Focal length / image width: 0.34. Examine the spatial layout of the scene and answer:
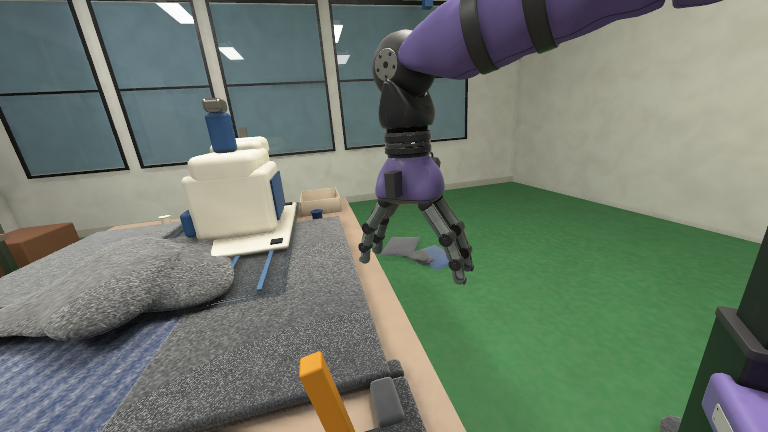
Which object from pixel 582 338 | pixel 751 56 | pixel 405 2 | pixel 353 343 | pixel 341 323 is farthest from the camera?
pixel 405 2

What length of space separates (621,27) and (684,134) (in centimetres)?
157.0

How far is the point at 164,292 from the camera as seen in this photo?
87.8 centimetres

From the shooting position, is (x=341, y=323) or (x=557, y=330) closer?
(x=341, y=323)

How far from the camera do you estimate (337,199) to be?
1.878m

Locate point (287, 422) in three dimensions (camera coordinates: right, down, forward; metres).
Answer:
(-0.186, 0.397, 0.547)

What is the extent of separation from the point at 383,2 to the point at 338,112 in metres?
1.807

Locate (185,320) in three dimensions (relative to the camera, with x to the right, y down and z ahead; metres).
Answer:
(-0.575, 0.303, 0.824)

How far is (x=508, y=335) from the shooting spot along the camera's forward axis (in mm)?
1785

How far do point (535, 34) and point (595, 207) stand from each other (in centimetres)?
472.1

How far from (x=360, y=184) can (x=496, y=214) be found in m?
2.411

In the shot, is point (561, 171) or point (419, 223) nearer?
point (419, 223)

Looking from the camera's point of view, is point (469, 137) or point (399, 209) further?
point (469, 137)

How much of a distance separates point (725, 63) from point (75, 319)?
484.6 cm

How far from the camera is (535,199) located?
180.46 inches

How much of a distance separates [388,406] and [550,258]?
2.672 meters

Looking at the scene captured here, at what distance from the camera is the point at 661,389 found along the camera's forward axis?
1.374 metres

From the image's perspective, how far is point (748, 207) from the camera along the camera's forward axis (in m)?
2.716

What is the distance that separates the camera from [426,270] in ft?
8.672

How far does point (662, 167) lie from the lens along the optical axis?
10.976ft

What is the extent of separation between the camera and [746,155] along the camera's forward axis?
268.1 cm

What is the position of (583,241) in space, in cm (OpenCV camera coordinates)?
(209.7, 26.8, 298.8)

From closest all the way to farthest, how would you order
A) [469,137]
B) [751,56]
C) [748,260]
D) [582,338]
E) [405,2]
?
[582,338], [748,260], [751,56], [405,2], [469,137]
